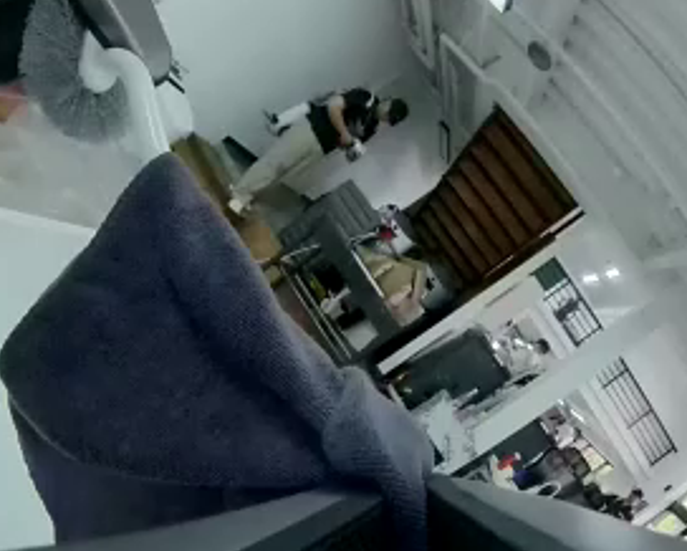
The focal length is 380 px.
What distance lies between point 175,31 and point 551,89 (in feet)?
9.464

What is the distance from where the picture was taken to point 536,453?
2787mm

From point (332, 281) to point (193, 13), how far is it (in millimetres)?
2317

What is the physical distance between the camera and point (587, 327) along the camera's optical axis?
150.61 inches

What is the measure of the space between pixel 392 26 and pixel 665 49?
112.09 inches

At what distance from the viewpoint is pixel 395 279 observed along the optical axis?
2.993m

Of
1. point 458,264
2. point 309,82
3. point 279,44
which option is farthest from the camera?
point 458,264

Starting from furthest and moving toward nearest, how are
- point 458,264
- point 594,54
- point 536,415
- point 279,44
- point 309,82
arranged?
point 458,264, point 309,82, point 279,44, point 536,415, point 594,54

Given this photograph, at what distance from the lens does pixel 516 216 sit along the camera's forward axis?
374.8 centimetres

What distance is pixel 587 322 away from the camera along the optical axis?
3.828m

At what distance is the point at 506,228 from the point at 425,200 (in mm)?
1193

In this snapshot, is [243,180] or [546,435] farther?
[243,180]

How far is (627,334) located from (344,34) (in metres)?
3.698

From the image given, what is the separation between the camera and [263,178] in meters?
3.441

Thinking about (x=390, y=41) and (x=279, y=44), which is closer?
(x=279, y=44)

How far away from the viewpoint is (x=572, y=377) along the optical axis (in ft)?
8.448

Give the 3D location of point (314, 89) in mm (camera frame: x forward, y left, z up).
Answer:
(3882, 348, 1955)

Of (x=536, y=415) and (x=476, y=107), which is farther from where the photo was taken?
(x=476, y=107)

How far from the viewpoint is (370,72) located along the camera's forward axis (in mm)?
4079

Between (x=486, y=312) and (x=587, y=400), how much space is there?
2.849 meters

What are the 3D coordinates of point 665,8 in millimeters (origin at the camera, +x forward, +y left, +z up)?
(1218, -1463, 1319)

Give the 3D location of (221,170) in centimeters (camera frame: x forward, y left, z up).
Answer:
(346.7, 113.2, 95.3)

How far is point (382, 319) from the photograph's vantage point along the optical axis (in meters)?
2.915
